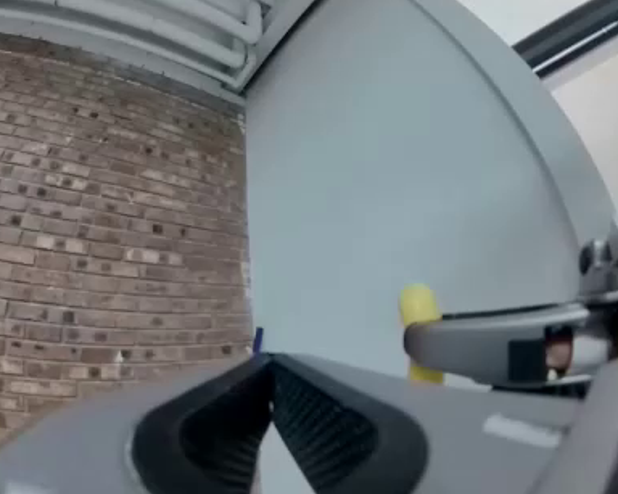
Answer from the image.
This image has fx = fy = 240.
From where the picture was taken, the soap near (419, 304) is about 16 centimeters away.
From the viewpoint of this photo, the spot at pixel (84, 57) is 63 centimeters away.
Along the camera's viewing axis, the spot at pixel (211, 198) is 98 centimeters out.
Looking through the camera, the spot at pixel (113, 68) is about 74 centimeters away.
Of the spot at pixel (411, 261) and the spot at pixel (219, 287), the one farther from the camera is the spot at pixel (219, 287).
The spot at pixel (226, 148) lies at roughly 111 centimeters from the camera.
